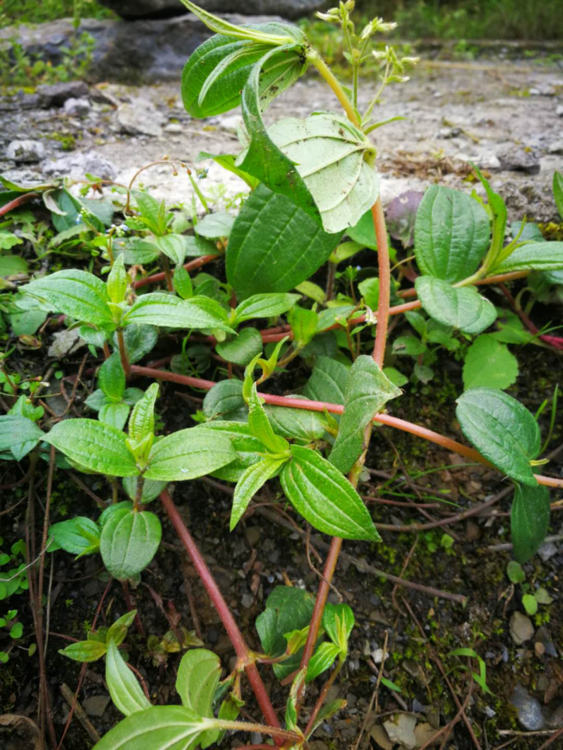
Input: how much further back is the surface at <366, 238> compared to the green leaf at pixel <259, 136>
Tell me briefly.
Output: 124 millimetres farther.
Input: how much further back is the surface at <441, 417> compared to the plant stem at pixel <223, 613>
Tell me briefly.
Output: 99 millimetres farther.
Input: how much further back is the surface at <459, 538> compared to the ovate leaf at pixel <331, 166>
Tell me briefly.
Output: 66 millimetres farther.
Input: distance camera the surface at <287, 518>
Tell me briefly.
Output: Its depth is about 331 millimetres.
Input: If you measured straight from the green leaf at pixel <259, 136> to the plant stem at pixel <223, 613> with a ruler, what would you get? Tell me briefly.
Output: approx 205 millimetres
